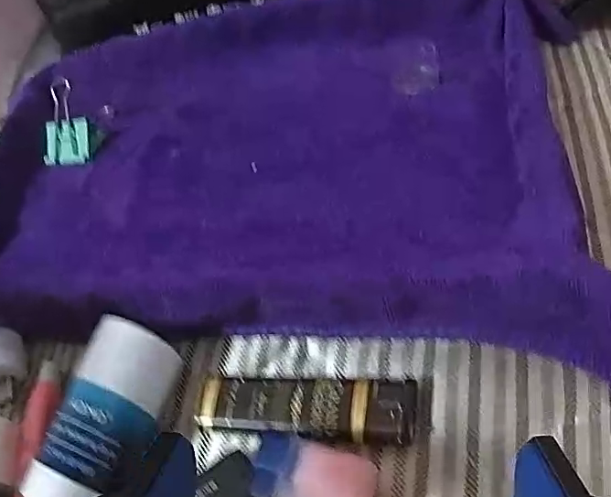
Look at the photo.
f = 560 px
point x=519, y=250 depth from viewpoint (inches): 6.4
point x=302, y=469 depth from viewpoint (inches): 5.9
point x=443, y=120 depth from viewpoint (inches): 10.2
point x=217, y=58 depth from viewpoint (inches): 13.6
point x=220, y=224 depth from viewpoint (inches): 10.2
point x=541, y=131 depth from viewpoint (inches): 7.8
